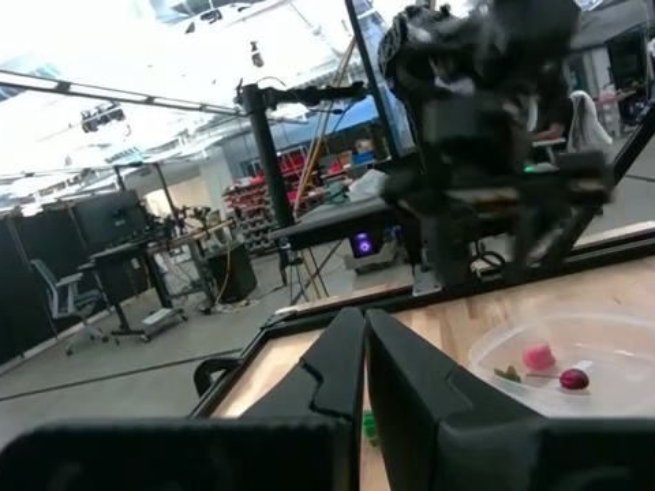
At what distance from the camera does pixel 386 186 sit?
418 mm

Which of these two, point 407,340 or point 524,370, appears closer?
point 407,340

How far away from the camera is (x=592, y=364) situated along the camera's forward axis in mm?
451

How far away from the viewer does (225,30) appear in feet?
15.78

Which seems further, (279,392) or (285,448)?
(279,392)

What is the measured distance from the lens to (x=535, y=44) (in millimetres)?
327

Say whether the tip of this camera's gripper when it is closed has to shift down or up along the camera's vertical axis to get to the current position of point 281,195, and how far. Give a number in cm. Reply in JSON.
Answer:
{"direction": "up", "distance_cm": 15.1}

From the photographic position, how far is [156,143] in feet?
16.81

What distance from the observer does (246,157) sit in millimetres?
5212

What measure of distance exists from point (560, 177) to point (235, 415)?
47.7 cm

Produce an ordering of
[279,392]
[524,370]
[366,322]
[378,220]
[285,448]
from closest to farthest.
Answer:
[285,448] < [279,392] < [366,322] < [524,370] < [378,220]

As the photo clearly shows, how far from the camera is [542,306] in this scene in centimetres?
61.7

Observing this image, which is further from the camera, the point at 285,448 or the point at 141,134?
the point at 141,134

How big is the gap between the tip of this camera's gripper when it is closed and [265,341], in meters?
0.78

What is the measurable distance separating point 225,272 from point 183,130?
1.89m

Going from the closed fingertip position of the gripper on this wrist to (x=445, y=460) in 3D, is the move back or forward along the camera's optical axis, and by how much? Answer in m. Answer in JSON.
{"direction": "back", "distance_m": 0.055}

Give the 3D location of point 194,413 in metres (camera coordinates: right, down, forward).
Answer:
(-0.190, 0.240, 0.623)

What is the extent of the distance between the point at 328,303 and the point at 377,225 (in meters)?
0.32

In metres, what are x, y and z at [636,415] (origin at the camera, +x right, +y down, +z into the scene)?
(0.258, 0.142, 0.366)

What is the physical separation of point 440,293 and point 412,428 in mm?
730

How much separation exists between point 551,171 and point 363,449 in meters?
0.32

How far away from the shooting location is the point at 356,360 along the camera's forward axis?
0.07 m

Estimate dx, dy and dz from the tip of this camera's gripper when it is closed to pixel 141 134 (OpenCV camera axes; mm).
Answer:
(-2173, -1310, 4986)

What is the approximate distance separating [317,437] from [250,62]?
5.33 m

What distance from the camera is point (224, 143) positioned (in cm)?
517.4

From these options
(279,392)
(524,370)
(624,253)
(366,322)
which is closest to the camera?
(279,392)

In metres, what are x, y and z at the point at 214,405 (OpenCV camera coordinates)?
(-0.168, 0.240, 0.654)
